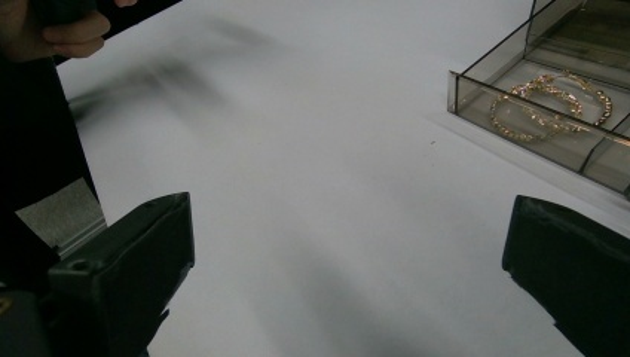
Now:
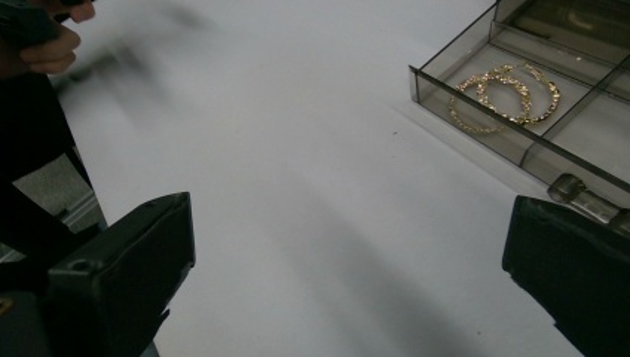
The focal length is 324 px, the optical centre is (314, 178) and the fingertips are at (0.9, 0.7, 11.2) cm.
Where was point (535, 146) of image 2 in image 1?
[595, 152]
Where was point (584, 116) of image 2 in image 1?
out of view
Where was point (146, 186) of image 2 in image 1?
[157, 193]
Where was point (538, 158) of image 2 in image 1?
[602, 165]
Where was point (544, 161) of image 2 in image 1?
[610, 168]
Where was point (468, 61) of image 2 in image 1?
[504, 75]
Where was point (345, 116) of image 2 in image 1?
[377, 127]
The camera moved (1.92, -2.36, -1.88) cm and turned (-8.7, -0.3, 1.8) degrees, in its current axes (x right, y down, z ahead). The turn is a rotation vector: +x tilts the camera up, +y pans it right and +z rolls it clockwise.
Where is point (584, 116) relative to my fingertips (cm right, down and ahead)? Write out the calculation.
Same point in image 1: out of view, so can't triangulate
Depth ≈ 17.3 cm
Right of the camera ≈ 14.6 cm
Down from the camera ≈ -3.3 cm
From the fingertips = (right, down, depth) − fingertips = (14.6, -3.3, 17.3) − (0.9, 0.7, 11.2) = (13.7, -4.0, 6.1) cm
If I closed now, would that point be between the fingertips? no
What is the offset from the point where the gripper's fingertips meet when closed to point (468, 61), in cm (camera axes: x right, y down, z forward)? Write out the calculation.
Same point in image 1: (504, 75)
Lens distortion: small
Corrected for the turn = (504, 75) rotated by (8.7, 0.3, -1.8) degrees = (514, 11)
Shift in y = 11 − 61 = -50 px
Pixels from centre = 11 − 178 = -167 px
Depth = (focal length × move down − pixels from centre × move ahead) ÷ shift = (324 × (-2.36) − (-167) × (-1.88)) ÷ (-50) = (-764.64 − 313.96) ÷ (-50) = -1078.6 ÷ (-50) = 21.6 cm
Right of the camera = (x − centre x) × depth ÷ focal length = (468 − 314) × 21.6 ÷ 324 = 10.3 cm
Down from the camera = (y − centre y) × depth ÷ focal length = (61 − 178) × 21.6 ÷ 324 = -7.8 cm
From the fingertips = (right, down, depth) − fingertips = (10.3, -7.8, 21.6) − (0.9, 0.7, 11.2) = (9.4, -8.5, 10.4) cm
If I closed now, would that point be between the fingertips? no
